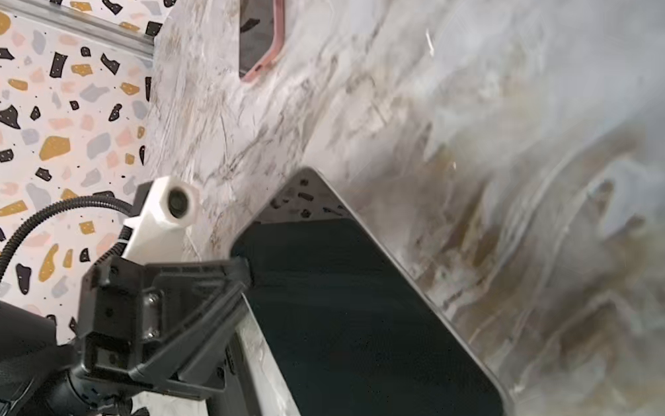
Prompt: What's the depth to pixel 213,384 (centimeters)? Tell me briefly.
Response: 27.2 cm or so.

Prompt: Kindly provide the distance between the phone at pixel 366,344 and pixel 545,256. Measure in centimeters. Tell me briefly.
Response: Looks like 8.7 cm.

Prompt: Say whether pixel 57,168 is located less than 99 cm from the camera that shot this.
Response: Yep.

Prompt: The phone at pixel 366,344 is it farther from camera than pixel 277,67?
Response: Nope.

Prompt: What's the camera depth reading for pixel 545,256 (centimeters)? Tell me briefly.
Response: 21.8 cm from the camera.

